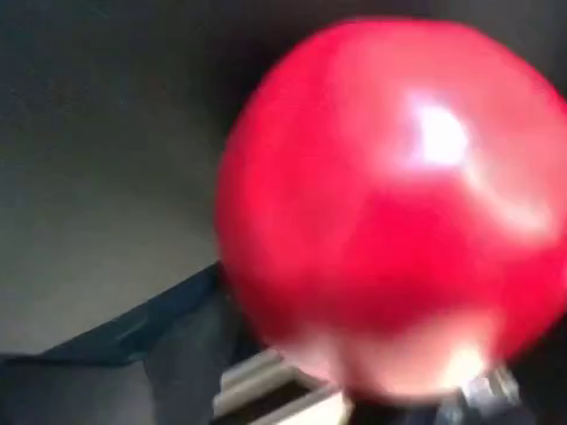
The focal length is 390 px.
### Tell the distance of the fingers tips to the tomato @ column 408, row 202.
49 mm, roughly.

